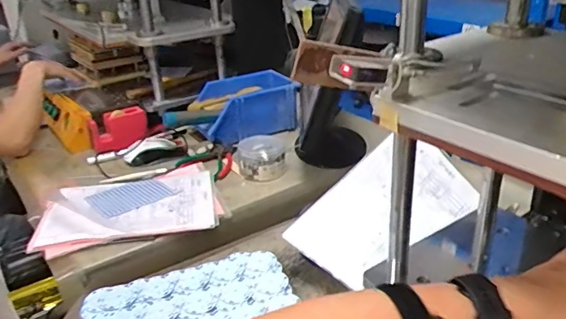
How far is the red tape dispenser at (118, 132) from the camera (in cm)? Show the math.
Endpoints: (90, 135), (147, 123)
Physical size: about 13.7 cm
Apparent size = sqrt((147 - 90)^2 + (135 - 123)^2) = 58 px
Focal length: about 490 px
Depth = focal length * physical size / apparent size = 490 * 13.7 / 58 = 115.7 cm
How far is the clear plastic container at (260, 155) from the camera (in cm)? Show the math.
Endpoints: (234, 158), (285, 158)
Physical size: about 10.8 cm
Apparent size = 285 - 234 = 51 px
Depth = focal length * physical size / apparent size = 490 * 10.8 / 51 = 103.8 cm
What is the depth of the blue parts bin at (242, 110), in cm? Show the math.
Endpoints: (195, 126), (296, 106)
Physical size: about 25.7 cm
Apparent size = sqrt((296 - 195)^2 + (126 - 106)^2) = 103 px
Depth = focal length * physical size / apparent size = 490 * 25.7 / 103 = 122.3 cm
